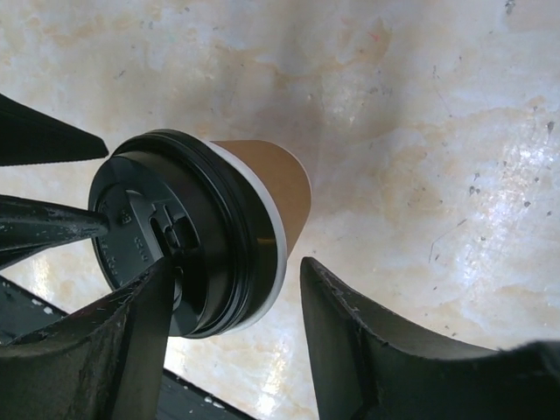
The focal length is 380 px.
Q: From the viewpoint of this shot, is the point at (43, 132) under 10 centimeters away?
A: No
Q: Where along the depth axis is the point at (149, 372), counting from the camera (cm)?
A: About 10 centimeters
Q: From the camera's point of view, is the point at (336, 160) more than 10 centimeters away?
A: Yes
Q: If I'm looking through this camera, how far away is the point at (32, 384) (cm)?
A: About 5 centimeters
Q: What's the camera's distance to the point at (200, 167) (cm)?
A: About 13 centimeters
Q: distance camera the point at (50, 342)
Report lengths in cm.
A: About 6 centimeters
